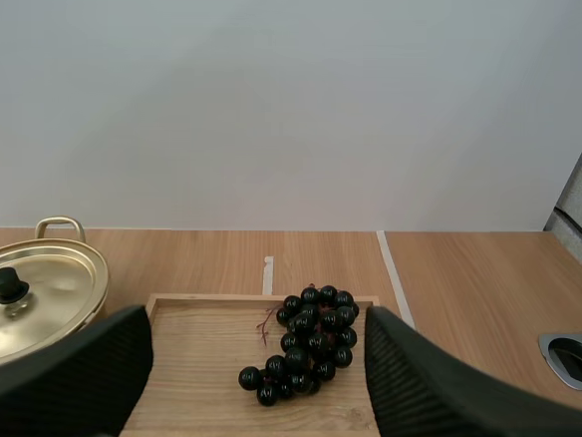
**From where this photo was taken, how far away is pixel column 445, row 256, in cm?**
53.4 centimetres

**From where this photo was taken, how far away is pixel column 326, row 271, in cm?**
51.0 centimetres

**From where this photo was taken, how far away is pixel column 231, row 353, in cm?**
39.9 centimetres

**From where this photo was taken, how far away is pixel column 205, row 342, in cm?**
41.0 centimetres

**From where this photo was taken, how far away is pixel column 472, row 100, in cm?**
46.1 centimetres

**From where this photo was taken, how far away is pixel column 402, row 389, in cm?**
8.2 centimetres

